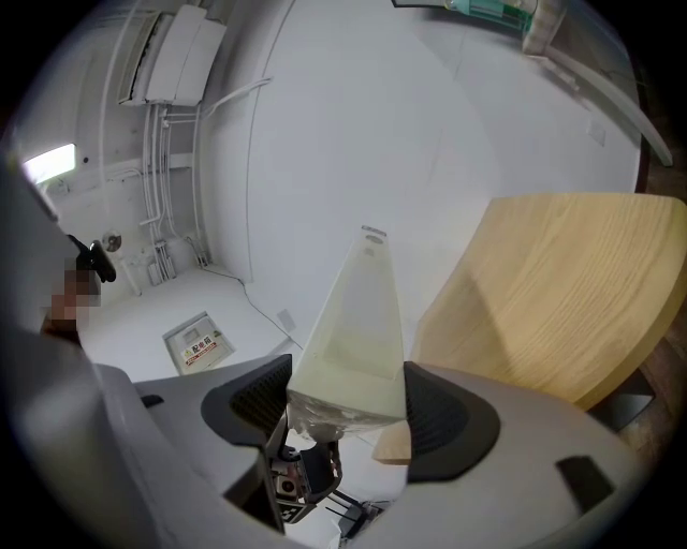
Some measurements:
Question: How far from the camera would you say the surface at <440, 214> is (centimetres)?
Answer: around 54.5 cm

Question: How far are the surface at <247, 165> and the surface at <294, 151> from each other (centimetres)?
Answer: around 51.2 cm

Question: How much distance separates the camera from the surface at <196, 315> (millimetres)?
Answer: around 1193 mm

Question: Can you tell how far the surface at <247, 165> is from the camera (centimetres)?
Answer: around 97.3 cm

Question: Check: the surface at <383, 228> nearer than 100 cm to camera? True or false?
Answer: true

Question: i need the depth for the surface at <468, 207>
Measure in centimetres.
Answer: around 48.1 cm

